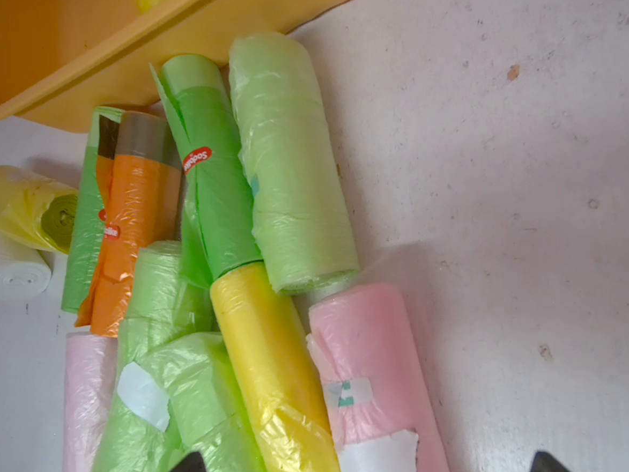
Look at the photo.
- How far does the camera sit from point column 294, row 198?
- 19.8 cm
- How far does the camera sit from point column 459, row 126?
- 19.9 cm
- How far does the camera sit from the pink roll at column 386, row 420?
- 15.6 cm
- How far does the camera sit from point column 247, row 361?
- 20.5 cm
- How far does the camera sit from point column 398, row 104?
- 22.0 cm
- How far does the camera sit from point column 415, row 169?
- 20.8 cm
